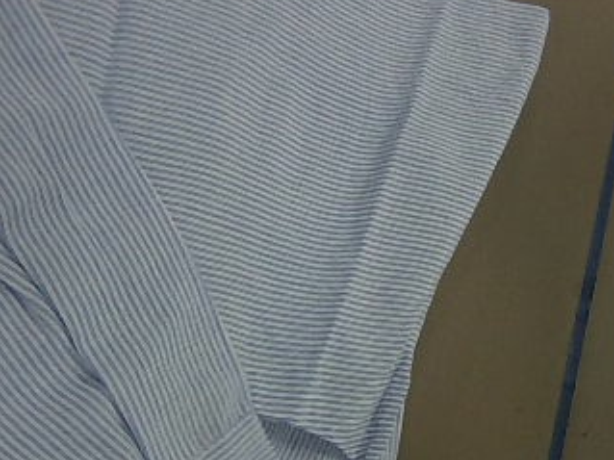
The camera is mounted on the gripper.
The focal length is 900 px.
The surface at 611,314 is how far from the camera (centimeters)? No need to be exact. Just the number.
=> 48
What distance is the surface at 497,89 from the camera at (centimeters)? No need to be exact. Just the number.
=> 40
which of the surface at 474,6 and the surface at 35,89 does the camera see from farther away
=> surface at 474,6
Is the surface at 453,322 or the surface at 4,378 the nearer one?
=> surface at 4,378
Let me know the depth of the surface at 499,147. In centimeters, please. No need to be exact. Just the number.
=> 40
